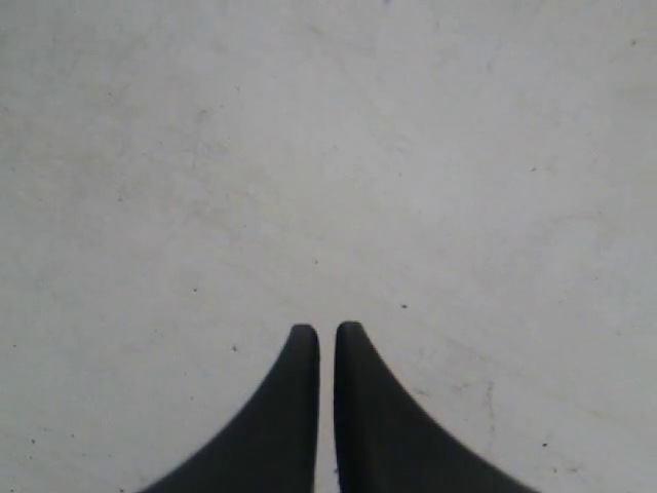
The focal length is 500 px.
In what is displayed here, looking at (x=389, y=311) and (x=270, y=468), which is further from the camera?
(x=389, y=311)

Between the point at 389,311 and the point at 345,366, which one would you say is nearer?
the point at 345,366

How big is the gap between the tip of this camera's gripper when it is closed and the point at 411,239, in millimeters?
121

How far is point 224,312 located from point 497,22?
181 millimetres

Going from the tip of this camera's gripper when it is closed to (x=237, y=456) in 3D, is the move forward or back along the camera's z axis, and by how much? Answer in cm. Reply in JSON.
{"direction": "back", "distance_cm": 5.4}

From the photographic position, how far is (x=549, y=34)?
8.89 inches

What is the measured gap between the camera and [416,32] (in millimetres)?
230

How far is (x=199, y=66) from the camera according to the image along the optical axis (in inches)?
9.33

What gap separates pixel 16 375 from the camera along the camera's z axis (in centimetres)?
24.3

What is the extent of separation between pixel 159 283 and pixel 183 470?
0.610 ft

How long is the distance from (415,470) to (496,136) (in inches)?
7.53

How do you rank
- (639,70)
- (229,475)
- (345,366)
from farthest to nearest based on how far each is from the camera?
(639,70) → (345,366) → (229,475)

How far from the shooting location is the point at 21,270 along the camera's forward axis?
0.800 feet

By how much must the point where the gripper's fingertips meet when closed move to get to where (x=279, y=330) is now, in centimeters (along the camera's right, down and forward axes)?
(-2.1, 1.7, 11.5)

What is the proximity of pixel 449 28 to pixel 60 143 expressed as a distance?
7.42 inches

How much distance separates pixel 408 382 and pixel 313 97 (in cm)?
13.8

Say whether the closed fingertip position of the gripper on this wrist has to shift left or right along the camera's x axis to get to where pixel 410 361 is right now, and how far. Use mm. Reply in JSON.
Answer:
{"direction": "right", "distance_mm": 39}

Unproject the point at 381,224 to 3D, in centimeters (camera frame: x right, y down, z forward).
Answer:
(2.5, -0.1, 23.2)

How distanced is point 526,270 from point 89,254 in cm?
20.2

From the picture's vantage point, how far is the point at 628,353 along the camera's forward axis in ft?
0.741

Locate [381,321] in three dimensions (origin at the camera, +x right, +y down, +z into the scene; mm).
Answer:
(25, 44, 232)

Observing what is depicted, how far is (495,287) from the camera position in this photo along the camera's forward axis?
0.752 ft

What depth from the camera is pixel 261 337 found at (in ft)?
0.774

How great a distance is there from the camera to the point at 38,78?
24.3 centimetres

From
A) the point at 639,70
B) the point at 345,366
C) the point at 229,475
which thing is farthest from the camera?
the point at 639,70

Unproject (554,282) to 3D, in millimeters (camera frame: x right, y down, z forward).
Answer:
(102, 26, 228)
